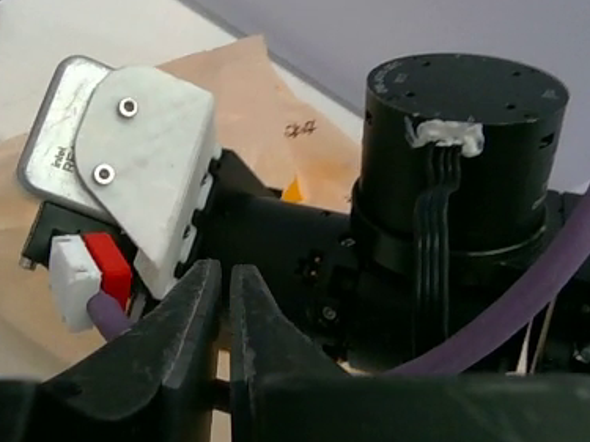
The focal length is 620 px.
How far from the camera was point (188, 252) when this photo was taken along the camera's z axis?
20.5 cm

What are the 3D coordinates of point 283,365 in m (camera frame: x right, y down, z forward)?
(-0.001, 0.020, 0.085)

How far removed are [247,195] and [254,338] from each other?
129 mm

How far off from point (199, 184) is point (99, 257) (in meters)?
0.043

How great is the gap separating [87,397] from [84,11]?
1.756ft

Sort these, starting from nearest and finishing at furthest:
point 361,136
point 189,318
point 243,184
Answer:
point 189,318 < point 243,184 < point 361,136

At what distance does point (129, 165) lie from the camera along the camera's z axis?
0.183 metres

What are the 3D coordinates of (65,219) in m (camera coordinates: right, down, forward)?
(-0.070, -0.001, 0.185)

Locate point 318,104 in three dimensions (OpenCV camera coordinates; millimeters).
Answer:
(29, -143, 749)

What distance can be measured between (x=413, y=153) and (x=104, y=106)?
0.091 m

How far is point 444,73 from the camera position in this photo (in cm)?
18.2

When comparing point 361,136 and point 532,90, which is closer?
point 532,90

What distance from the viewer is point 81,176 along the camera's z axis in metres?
0.177

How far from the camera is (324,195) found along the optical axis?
46.5 cm

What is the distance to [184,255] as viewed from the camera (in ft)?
0.667

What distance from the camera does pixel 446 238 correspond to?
7.00 inches

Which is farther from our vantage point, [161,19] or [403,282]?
[161,19]

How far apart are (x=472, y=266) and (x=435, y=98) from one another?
51 millimetres

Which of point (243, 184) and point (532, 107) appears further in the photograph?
point (243, 184)

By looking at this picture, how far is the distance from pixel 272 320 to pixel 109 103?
10.6 centimetres

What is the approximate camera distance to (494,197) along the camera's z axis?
17.4 centimetres

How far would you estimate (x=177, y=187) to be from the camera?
0.188 metres

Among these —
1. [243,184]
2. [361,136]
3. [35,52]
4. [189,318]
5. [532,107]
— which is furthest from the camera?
[361,136]
